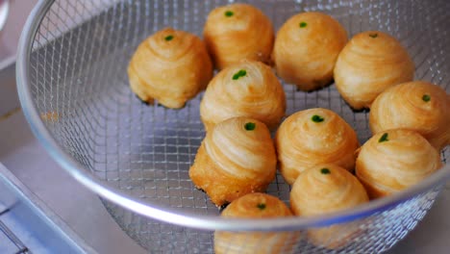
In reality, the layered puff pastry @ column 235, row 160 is 52 mm wide.
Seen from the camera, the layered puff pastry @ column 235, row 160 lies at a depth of 552 mm.
